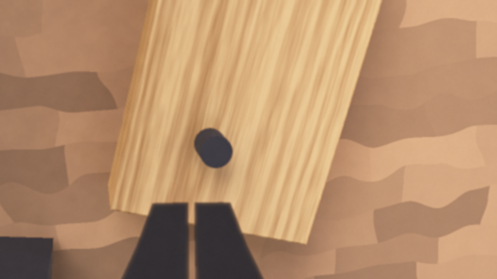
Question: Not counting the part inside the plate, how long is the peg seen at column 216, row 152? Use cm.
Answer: 0.9

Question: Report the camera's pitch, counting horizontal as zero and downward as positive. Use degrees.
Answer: 71

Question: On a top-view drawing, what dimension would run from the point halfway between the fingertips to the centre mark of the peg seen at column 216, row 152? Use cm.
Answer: 1.2

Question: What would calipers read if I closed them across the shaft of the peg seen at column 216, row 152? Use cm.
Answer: 0.7

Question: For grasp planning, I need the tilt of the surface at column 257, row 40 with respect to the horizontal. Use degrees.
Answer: 0

